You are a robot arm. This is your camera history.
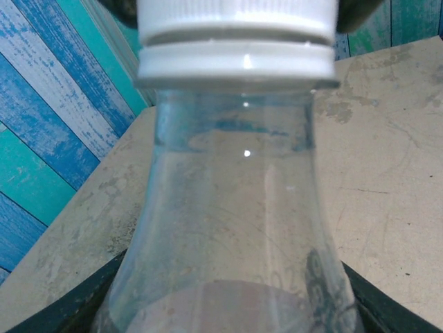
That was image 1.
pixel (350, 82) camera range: 48.5 cm
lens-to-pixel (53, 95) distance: 58.2 cm
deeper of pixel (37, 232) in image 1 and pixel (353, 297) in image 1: pixel (37, 232) in image 1
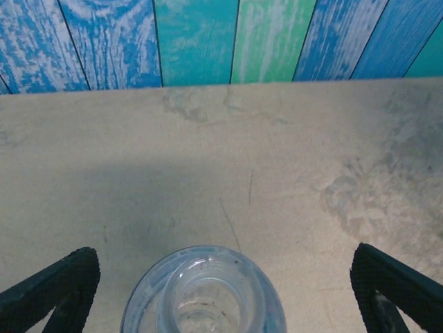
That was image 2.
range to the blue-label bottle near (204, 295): 8.9 cm
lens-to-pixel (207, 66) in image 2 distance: 36.2 cm
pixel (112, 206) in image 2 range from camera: 25.0 cm
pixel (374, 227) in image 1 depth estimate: 27.5 cm
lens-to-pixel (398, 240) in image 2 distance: 25.2 cm
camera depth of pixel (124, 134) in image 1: 71.2 cm
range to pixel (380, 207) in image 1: 28.8 cm
